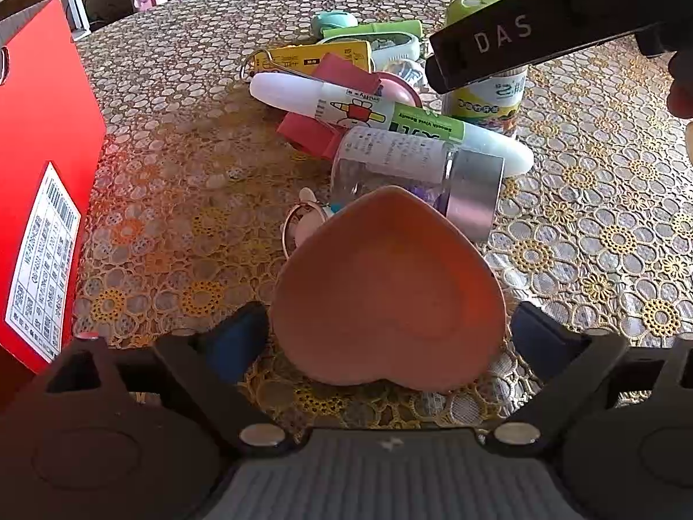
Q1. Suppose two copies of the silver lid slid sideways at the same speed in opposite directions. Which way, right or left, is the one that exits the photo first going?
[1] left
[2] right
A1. 2

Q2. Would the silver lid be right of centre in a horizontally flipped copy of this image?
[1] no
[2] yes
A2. 1

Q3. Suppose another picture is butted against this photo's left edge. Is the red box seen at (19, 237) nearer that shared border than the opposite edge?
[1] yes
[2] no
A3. 1

